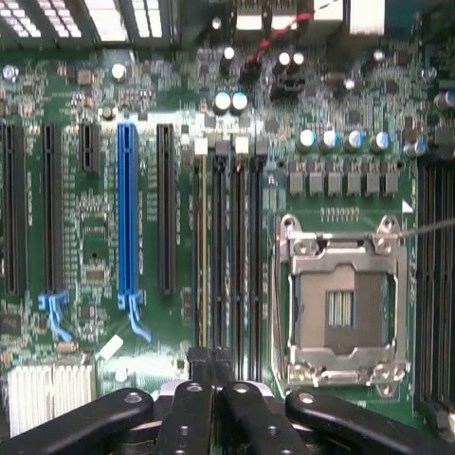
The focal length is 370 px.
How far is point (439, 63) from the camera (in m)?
0.207
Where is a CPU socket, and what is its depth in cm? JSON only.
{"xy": [348, 289], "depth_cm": 20.6}
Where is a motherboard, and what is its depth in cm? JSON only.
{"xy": [220, 194], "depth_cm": 20.3}
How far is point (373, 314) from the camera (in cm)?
20.7
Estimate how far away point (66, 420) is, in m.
0.089
